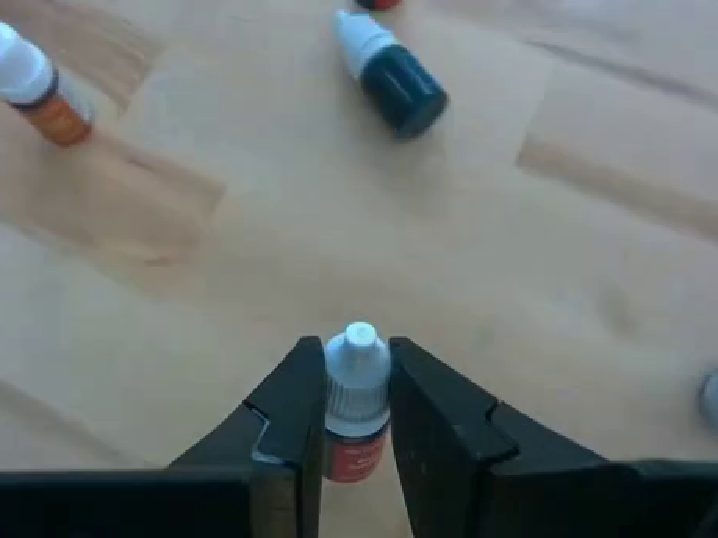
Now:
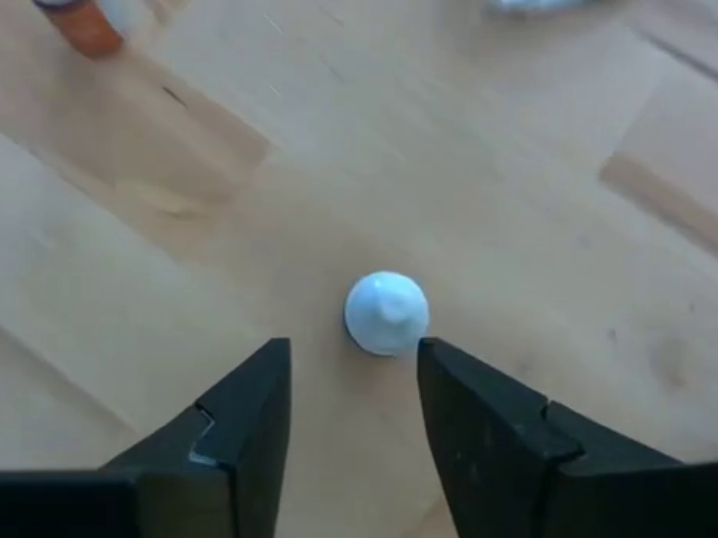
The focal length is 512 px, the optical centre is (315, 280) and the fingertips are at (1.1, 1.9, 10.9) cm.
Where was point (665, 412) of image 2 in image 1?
[623, 355]
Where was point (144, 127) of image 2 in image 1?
[117, 194]
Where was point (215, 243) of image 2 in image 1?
[189, 279]
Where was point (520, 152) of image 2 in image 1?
[443, 157]
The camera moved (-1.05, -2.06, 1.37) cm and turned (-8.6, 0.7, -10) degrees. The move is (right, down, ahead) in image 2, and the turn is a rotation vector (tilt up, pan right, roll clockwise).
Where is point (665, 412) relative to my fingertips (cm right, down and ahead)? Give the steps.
In image 1: (623, 355)
Lens distortion: small
Corrected for the turn = (623, 355) rotated by (8.6, -0.7, 10) degrees = (599, 328)
Parallax in y = 328 - 412 = -84 px
Pixels from centre = 328 - 280 = 48 px
Depth = (focal length × move down - pixels from centre × move ahead) / parallax = (512 × (-2.06) - 48 × 1.37) / (-84) = (-1054.72 - 65.76) / (-84) = -1120.48 / (-84) = 13.3 cm
Right of the camera = (x - centre x) × depth / focal length = (665 - 315) × 13.3 / 512 = 9.1 cm
Down from the camera = (y - centre y) × depth / focal length = (412 - 280) × 13.3 / 512 = 3.4 cm
From the fingertips = (right, down, depth) - fingertips = (9.1, 3.4, 13.3) - (1.1, 1.9, 10.9) = (8.0, 1.5, 2.4) cm
Between the fingers? no
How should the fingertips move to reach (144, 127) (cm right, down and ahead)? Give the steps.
In image 1: (117, 194)
Lens distortion: small
Corrected for the turn = (117, 194) rotated by (8.6, -0.7, 10) degrees = (127, 76)
Parallax in y = 76 - 127 = -51 px
Pixels from centre = 76 - 280 = -204 px
Depth = (focal length × move down - pixels from centre × move ahead) / parallax = (512 × (-2.06) - (-204) × 1.37) / (-51) = (-1054.72 - (-279.48)) / (-51) = -775.24 / (-51) = 15.2 cm
Right of the camera = (x - centre x) × depth / focal length = (144 - 315) × 15.2 / 512 = -5.1 cm
Down from the camera = (y - centre y) × depth / focal length = (127 - 280) × 15.2 / 512 = -4.5 cm
From the fingertips = (right, down, depth) - fingertips = (-5.1, -4.5, 15.2) - (1.1, 1.9, 10.9) = (-6.2, -6.4, 4.3) cm
Between the fingers? no
